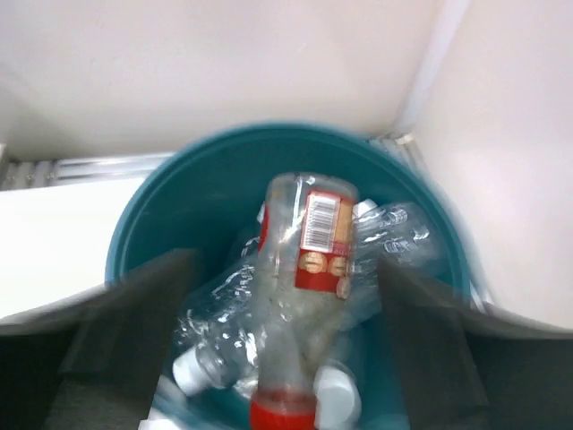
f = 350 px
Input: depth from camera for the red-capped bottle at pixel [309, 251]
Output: 193 mm.
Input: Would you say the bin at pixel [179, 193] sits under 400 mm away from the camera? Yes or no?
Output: Yes.
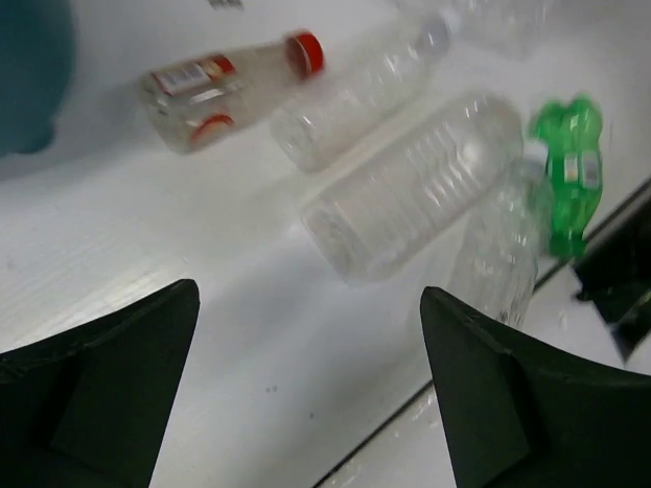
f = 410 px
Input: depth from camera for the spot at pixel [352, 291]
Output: 358 mm.
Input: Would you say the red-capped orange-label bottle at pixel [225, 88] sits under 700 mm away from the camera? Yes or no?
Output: Yes.
